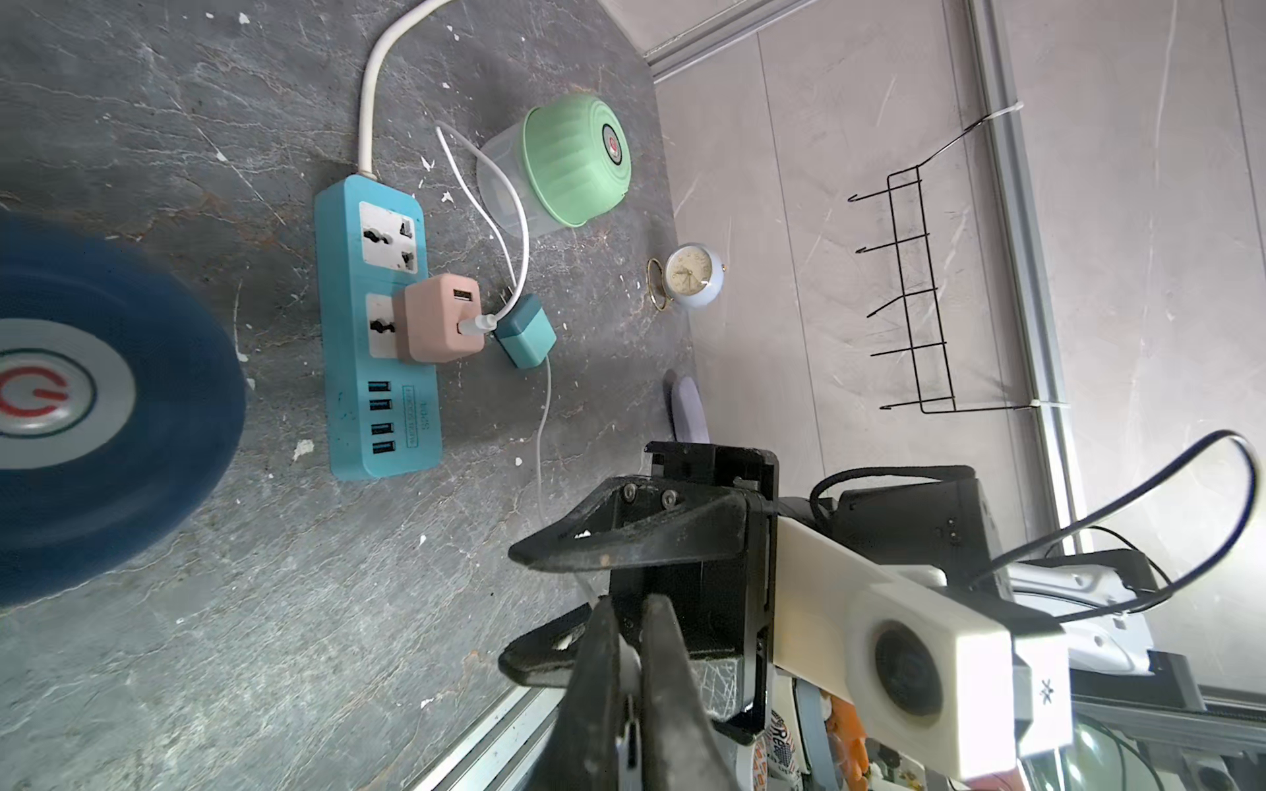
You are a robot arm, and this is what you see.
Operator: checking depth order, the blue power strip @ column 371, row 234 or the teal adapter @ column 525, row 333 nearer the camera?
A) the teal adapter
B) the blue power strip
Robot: B
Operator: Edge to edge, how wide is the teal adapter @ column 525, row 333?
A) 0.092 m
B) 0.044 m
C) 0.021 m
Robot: B
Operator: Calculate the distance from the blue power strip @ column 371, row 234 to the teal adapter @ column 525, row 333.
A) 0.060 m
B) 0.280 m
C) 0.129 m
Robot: C
